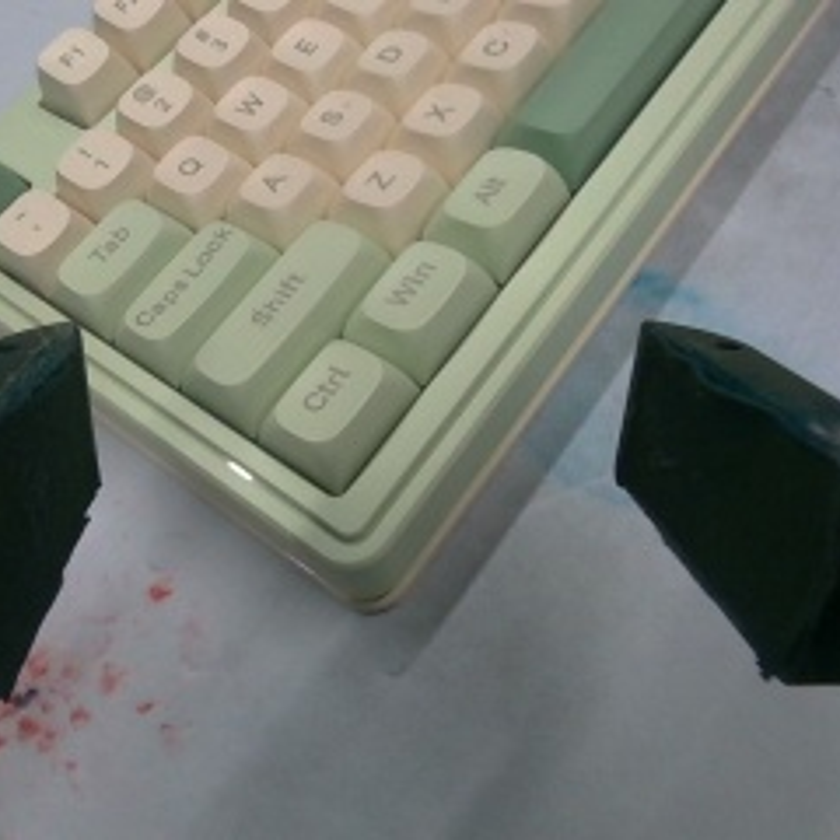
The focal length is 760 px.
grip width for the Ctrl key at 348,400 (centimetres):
1.7
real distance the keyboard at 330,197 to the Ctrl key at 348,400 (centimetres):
4.7
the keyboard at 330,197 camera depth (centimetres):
14.5
